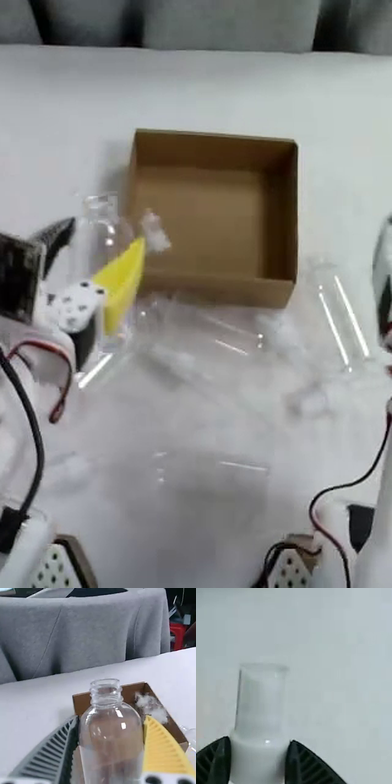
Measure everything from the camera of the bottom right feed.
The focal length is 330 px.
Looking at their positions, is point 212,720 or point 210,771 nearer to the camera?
point 210,771

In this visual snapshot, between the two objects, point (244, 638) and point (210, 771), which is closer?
point (210, 771)

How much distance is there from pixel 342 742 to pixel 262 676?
211mm

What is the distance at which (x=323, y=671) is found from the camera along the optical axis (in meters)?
0.376

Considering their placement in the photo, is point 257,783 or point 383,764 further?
point 383,764

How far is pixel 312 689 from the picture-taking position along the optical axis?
361mm

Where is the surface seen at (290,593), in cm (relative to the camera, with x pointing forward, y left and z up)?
(44.4, 0.5, 11.9)

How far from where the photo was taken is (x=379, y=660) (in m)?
0.392

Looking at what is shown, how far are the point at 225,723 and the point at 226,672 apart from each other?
0.212 ft

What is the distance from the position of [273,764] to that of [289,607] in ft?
1.064

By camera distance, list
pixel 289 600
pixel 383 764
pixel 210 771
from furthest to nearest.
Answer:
1. pixel 289 600
2. pixel 383 764
3. pixel 210 771

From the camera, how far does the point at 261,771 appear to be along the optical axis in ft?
0.436

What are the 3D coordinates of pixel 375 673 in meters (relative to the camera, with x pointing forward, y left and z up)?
(0.380, -0.090, 0.013)

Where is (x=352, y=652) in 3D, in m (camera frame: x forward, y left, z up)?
(0.396, -0.067, 0.038)

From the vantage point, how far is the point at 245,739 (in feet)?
0.434

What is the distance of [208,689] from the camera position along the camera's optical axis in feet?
1.146

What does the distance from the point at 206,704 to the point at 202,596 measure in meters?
0.160

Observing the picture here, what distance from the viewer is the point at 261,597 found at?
43.6 cm

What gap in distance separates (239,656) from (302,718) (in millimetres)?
106

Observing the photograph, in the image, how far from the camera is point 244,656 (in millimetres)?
380

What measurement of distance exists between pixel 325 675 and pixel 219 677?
116mm

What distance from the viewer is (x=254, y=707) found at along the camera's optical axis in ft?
0.432

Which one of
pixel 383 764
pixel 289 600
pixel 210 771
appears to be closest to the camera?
pixel 210 771
